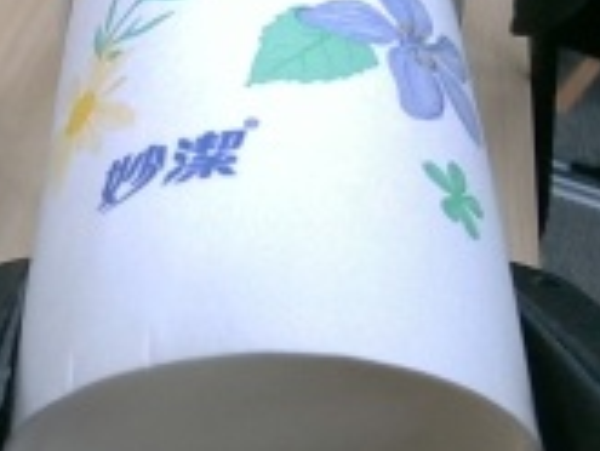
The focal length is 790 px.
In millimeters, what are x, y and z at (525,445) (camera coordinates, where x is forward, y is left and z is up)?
(66, -18, -18)

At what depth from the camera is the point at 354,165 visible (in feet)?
0.224

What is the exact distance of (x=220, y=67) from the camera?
74mm

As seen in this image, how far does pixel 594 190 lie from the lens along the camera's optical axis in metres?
1.399

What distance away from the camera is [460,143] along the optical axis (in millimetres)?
79

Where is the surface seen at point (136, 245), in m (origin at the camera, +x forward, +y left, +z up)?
(0.064, 0.013, -0.002)

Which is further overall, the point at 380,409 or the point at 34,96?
the point at 34,96

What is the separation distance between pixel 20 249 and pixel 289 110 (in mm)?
172

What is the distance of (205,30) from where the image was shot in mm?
78

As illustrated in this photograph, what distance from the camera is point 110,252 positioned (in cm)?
6.4

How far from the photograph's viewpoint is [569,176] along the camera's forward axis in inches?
54.89

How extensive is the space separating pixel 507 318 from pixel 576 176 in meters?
1.397

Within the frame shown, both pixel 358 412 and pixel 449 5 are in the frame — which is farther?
pixel 449 5

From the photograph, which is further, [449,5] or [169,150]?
[449,5]

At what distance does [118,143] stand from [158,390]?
25mm

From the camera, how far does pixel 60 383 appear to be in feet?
0.198

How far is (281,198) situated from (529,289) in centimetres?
3.4

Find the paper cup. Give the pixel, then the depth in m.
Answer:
(274, 241), 0.062 m
